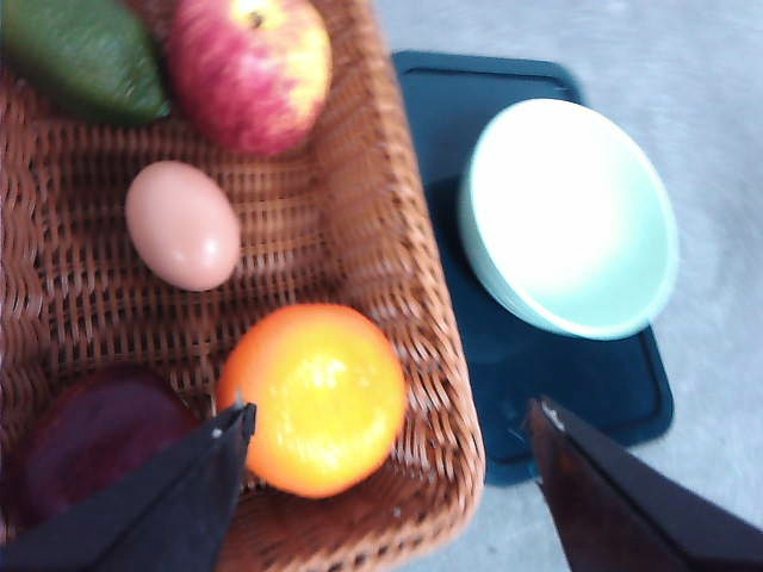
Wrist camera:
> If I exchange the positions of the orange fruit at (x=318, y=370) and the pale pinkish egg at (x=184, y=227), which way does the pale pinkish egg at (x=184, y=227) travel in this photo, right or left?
Right.
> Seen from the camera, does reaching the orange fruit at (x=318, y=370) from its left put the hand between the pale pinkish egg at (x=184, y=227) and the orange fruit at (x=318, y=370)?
Yes.
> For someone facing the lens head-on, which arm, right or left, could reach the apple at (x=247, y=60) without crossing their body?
Right.
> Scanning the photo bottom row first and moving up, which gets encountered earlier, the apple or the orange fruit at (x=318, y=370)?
The orange fruit.
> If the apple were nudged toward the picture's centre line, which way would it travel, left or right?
Right.
